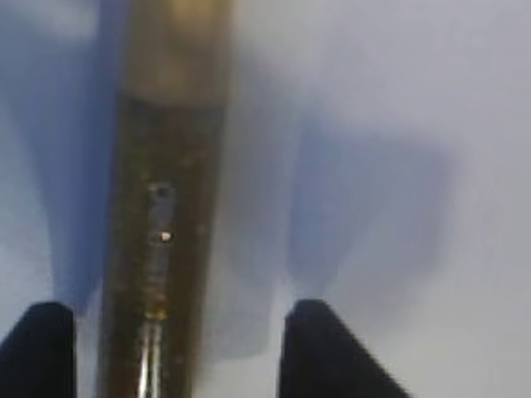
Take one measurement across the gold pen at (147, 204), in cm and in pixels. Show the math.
Actual size: about 1.3 cm
Edge pixels: (112, 201), (212, 211)
Apparent size = sqrt((212 - 112)^2 + (211 - 201)^2) = 100 px
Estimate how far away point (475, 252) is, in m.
0.129
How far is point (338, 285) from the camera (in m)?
0.130
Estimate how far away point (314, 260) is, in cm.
12.9
